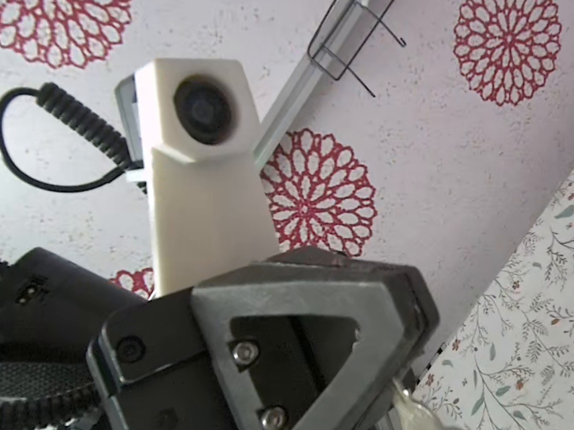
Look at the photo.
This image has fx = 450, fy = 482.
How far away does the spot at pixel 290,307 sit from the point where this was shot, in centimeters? approx. 12.5 cm
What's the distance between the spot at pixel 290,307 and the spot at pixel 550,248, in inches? approx. 20.6 in
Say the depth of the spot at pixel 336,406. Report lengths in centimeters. approx. 11.7 cm
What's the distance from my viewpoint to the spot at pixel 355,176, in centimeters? approx. 65.7 cm
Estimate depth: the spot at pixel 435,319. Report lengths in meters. approx. 0.100 m
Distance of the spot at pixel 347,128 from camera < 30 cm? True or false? false
